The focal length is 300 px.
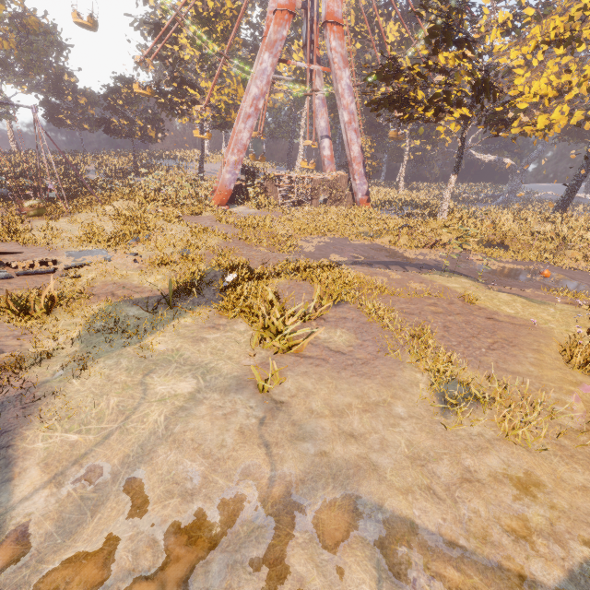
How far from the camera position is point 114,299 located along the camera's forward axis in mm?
8469

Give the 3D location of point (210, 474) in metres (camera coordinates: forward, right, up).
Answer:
(4.05, -1.16, -2.46)

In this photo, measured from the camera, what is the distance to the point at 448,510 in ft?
12.6

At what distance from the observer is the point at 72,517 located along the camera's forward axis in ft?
11.3

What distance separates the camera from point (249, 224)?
711 inches

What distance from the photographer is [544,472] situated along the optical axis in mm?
4469

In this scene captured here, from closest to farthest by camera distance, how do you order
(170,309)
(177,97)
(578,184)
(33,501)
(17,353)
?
(33,501) → (17,353) → (170,309) → (578,184) → (177,97)

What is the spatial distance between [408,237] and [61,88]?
5720 centimetres

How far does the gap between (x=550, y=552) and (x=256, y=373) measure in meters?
4.43

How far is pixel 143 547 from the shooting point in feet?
10.7

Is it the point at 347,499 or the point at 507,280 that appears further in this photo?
the point at 507,280

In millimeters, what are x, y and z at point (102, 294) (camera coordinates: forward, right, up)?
(8711, -5676, 14)

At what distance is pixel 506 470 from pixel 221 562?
13.7 ft

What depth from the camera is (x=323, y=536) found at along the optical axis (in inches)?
138

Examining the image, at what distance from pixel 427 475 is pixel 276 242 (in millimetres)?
13931

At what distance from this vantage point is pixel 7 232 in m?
13.5

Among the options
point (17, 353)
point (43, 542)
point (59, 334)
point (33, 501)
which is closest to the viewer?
point (43, 542)

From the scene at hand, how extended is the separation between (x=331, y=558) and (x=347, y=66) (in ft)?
107

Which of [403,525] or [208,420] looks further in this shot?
[208,420]

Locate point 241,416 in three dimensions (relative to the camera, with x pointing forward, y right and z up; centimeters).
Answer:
(490, -90, -201)

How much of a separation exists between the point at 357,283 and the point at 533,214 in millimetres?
28771

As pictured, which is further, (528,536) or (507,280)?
(507,280)

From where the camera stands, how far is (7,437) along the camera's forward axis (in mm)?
4160
